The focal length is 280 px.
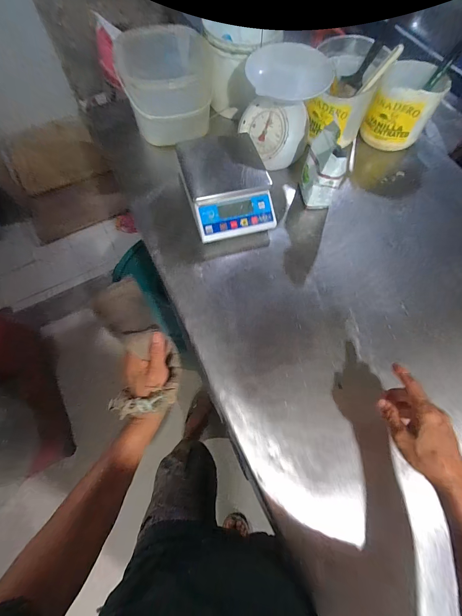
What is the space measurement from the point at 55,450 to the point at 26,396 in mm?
290

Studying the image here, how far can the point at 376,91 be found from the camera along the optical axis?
671 mm

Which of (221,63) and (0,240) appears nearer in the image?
(221,63)

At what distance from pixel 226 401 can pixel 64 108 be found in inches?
80.66

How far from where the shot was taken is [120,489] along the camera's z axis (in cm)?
36.5

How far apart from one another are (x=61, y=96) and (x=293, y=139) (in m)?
1.71

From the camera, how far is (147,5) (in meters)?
1.53

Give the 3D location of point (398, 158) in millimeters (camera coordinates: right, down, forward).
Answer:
(475, -422, 793)

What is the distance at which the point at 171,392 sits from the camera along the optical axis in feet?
1.25

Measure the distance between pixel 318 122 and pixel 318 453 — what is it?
0.75 meters

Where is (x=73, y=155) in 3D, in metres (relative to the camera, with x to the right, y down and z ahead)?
(-0.902, -0.876, 1.605)

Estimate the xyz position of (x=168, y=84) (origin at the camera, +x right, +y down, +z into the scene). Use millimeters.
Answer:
(-142, -506, 635)

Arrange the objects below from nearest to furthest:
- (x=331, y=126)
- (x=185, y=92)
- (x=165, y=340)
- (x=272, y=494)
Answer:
(x=165, y=340) < (x=272, y=494) < (x=331, y=126) < (x=185, y=92)

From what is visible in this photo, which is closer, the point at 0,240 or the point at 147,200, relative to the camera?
the point at 147,200

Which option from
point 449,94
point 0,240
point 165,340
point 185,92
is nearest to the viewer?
point 165,340

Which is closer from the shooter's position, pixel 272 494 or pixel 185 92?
pixel 272 494

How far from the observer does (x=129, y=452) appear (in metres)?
0.37

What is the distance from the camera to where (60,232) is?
5.297 ft

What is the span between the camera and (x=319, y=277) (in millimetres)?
624

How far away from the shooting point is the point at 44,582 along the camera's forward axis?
0.29m

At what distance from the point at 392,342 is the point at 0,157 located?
2056mm

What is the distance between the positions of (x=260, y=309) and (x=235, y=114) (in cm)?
57.3

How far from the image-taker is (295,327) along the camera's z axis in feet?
1.90
